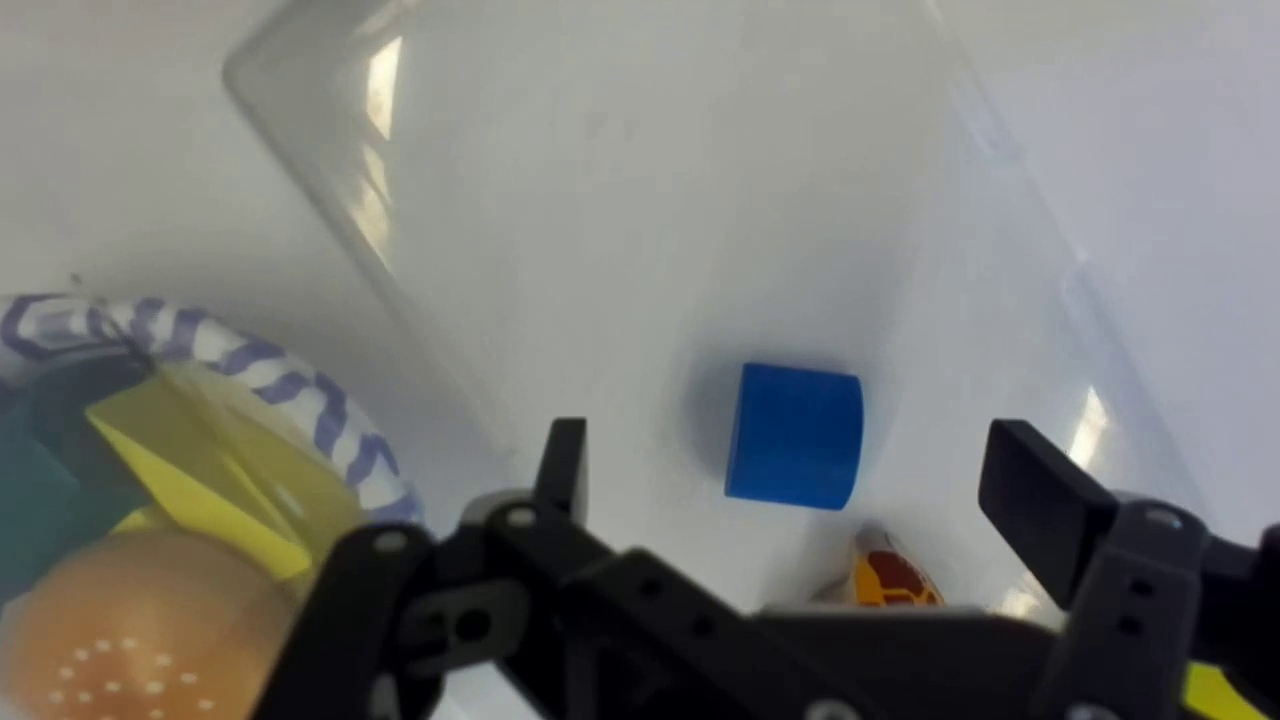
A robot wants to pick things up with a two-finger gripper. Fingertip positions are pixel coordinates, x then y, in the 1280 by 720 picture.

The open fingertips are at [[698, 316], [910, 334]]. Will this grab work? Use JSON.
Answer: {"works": false, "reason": "misses"}

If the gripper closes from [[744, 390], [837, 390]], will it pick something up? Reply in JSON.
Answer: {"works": false, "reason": "too_narrow"}

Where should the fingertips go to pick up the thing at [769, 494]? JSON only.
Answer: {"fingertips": [[688, 422], [891, 437]]}

